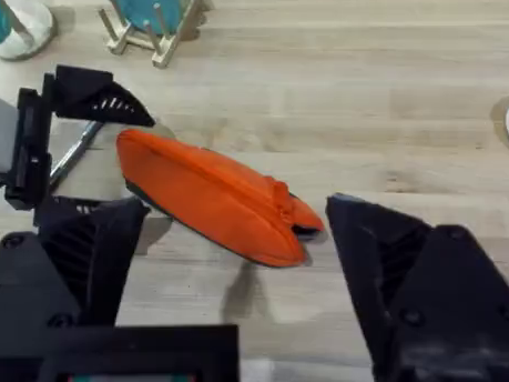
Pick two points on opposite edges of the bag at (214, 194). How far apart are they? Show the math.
True span ≈ 8.4 cm
Opposite edges: (196, 231), (232, 159)
Span in pixels = √((232 − 196)² + (231 − 159)²) = 80 px
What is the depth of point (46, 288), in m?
0.12
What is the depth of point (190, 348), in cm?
9.4
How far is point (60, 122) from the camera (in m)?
0.52
